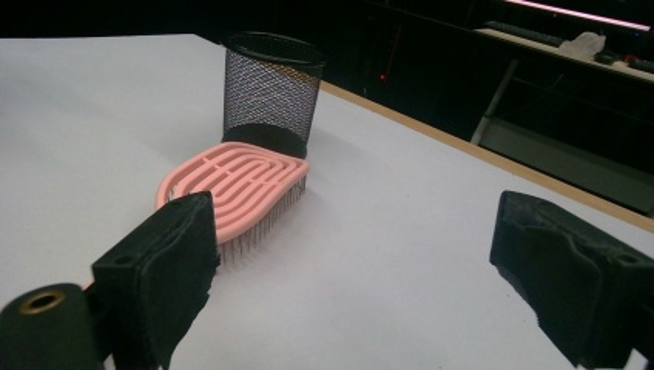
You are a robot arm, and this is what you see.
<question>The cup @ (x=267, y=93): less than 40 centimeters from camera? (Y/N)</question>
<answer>Y</answer>
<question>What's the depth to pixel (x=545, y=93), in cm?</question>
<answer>147.4 centimeters</answer>
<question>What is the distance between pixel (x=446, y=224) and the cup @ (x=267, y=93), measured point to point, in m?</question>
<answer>0.185 meters</answer>
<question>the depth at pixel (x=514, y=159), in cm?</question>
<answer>161.6 centimeters</answer>
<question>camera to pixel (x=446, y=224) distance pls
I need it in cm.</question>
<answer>28.8 centimeters</answer>
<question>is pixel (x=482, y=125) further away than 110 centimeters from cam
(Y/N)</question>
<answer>Y</answer>
